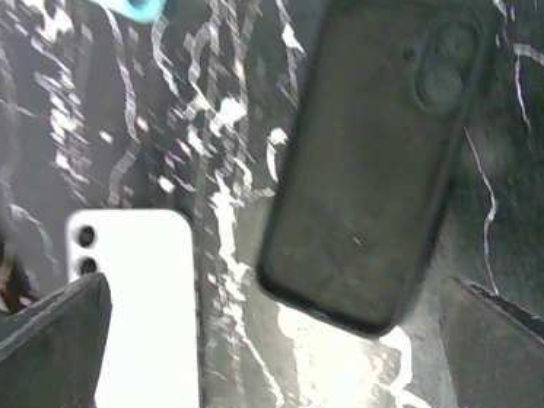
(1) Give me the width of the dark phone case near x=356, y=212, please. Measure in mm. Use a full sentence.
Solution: The physical width of the dark phone case near x=356, y=212 comes out to 76 mm.
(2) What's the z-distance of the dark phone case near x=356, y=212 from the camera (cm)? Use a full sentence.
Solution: The distance between the lens and the dark phone case near x=356, y=212 is 26.9 cm.
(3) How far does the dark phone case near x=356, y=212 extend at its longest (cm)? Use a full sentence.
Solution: Measured along its longest side, the dark phone case near x=356, y=212 is about 15.2 cm.
